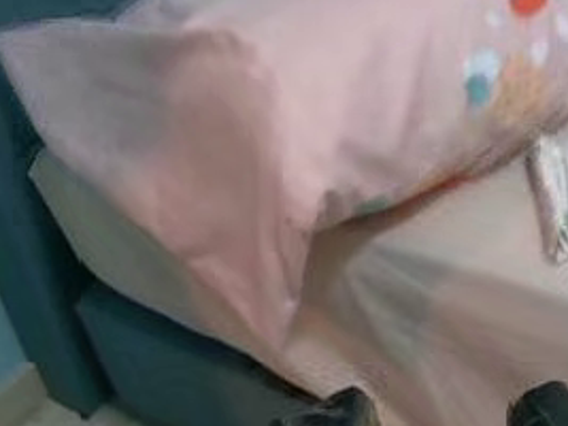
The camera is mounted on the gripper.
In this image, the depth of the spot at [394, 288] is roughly 67 cm.
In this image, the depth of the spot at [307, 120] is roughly 60 cm.
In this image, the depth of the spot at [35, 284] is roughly 99 cm.
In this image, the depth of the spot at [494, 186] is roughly 69 cm.
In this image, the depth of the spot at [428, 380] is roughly 69 cm.
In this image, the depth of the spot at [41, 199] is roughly 95 cm.
